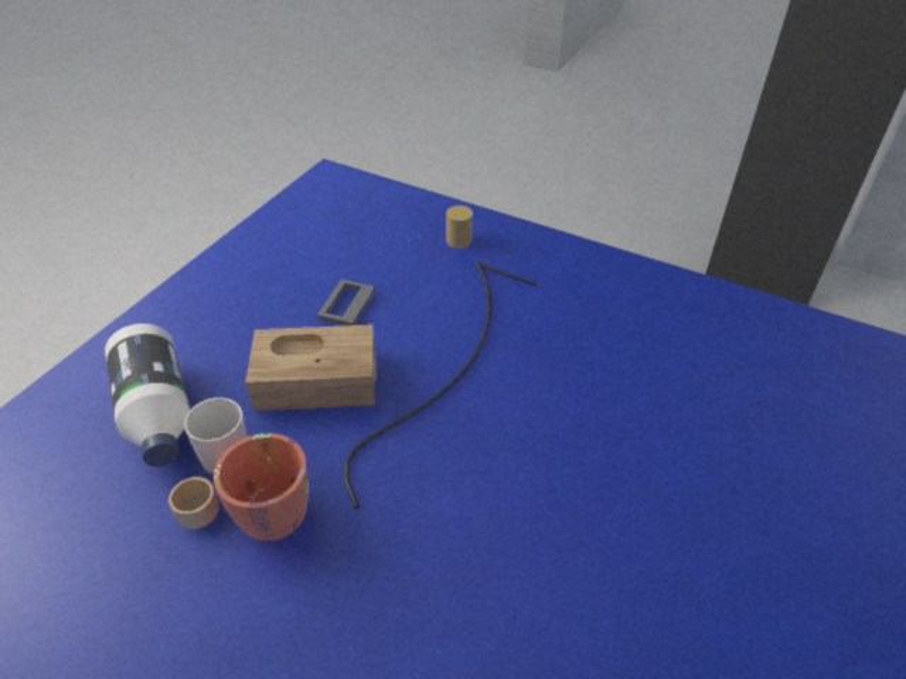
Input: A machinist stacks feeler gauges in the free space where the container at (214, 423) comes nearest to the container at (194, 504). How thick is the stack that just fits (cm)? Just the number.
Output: 1.8
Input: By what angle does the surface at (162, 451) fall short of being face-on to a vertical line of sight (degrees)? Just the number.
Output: 89
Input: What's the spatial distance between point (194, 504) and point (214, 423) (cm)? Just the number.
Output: 7.7
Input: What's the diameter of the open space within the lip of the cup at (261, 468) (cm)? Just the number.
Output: 6.6
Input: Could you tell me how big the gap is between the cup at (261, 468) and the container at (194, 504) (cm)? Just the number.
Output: 1.3
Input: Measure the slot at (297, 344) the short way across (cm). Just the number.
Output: 2.9
